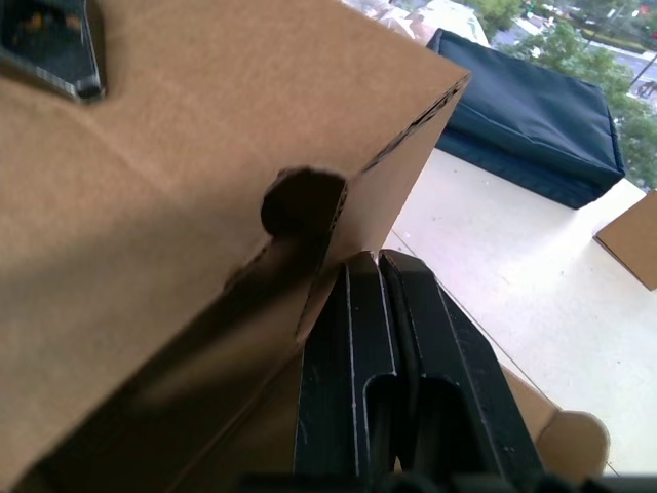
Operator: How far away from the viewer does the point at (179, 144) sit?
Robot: Approx. 6.8 cm.
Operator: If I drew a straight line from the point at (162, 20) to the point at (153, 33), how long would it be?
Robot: Approx. 0.6 cm.
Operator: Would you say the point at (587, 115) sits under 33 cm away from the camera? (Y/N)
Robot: N.
